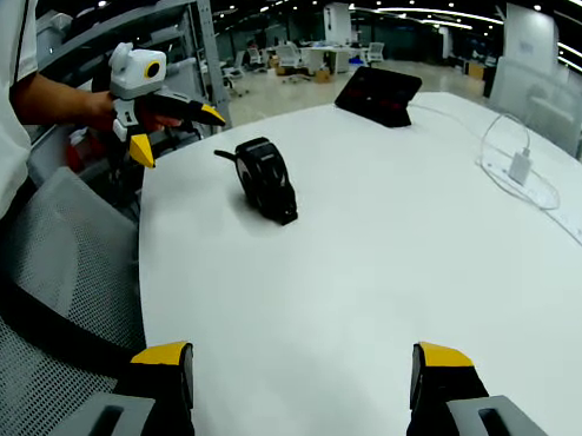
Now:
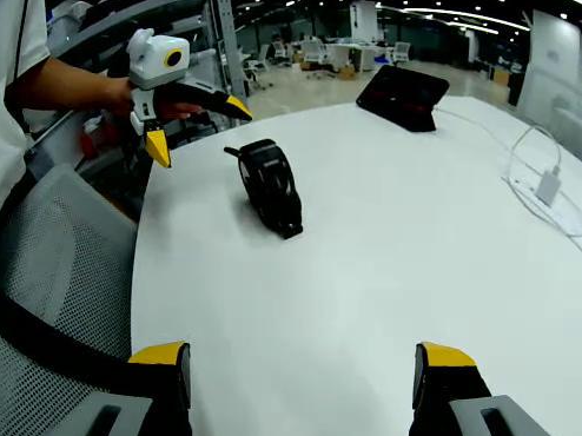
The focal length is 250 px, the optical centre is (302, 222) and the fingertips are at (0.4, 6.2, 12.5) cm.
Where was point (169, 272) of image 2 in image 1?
[171, 270]
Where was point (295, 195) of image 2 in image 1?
[289, 186]
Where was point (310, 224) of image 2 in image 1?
[303, 212]
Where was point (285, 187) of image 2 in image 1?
[281, 179]
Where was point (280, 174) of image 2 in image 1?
[277, 167]
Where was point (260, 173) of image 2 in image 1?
[258, 166]
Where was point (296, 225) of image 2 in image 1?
[292, 212]
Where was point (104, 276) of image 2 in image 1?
[109, 274]
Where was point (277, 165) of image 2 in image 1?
[273, 159]
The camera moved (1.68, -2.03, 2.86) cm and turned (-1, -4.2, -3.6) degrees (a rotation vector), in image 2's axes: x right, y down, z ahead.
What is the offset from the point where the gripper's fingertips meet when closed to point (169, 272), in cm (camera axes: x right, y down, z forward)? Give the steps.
Match in image 1: (171, 270)
Lens distortion: too large to triangulate
Depth ≈ 24.4 cm
Right of the camera ≈ -14.8 cm
Down from the camera ≈ 5.6 cm
From the fingertips = (right, down, depth) − fingertips = (-14.8, 5.6, 24.4) − (0.4, 6.2, 12.5) = (-15.2, -0.6, 11.9) cm
Between the fingers? no
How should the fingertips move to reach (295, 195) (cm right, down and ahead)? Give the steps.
Match in image 1: (289, 186)
Lens distortion: small
With the camera's turn undone = (289, 186) rotated by (1, 4.2, 3.6) degrees = (310, 181)
Shift in x = 310 − 295 = 15 px
Pixels from centre = 310 − 302 = 8 px
Depth = (focal length × move right − pixels from centre × move ahead) / shift = (250 × 1.68 − 8 × 2.86) / 15 = (420 − 22.88) / 15 = 397.12 / 15 = 26.5 cm
Right of the camera = (x − centre x) × depth / focal length = (295 − 302) × 26.5 / 250 = -0.7 cm
Down from the camera = (y − centre y) × depth / focal length = (195 − 222) × 26.5 / 250 = -2.9 cm
From the fingertips = (right, down, depth) − fingertips = (-0.7, -2.9, 26.5) − (0.4, 6.2, 12.5) = (-1.1, -9.1, 14.0) cm
Between the fingers? no
